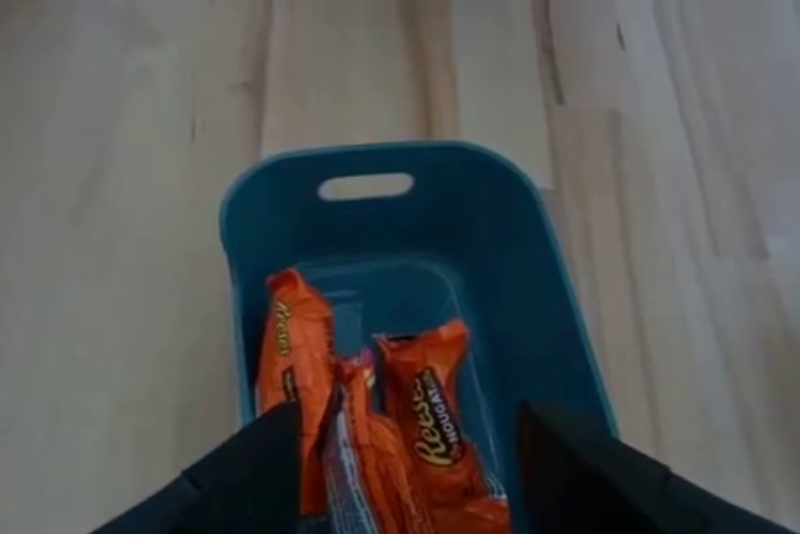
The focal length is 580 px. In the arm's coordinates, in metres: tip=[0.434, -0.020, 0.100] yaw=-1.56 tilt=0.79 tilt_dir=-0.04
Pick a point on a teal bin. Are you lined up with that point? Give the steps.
Teal bin: at (299, 197)
Spot straight below the gripper: (363, 488)
Gap right in the picture ~ -0.023 m
Gap up in the picture ~ 0.097 m
Picture right, in the arm's axes = (cos(yaw), sin(yaw)) = (cos(-1.56), sin(-1.56)) = (0.011, -1.000)
Picture up, in the arm's axes = (-sin(yaw), cos(yaw)) = (1.000, 0.011)
Move = gap right * picture right + gap up * picture up = -0.023 * (0.011, -1.000) + 0.097 * (1.000, 0.011) = (0.097, 0.024) m
Goal = tip + move = (0.434, -0.020) + (0.097, 0.024) = (0.531, 0.004) m
Length of the move = sqrt(0.097**2 + 0.024**2) = 0.100 m
Lined up (within 0.02 m)? 0.100 >= 0.02, so no
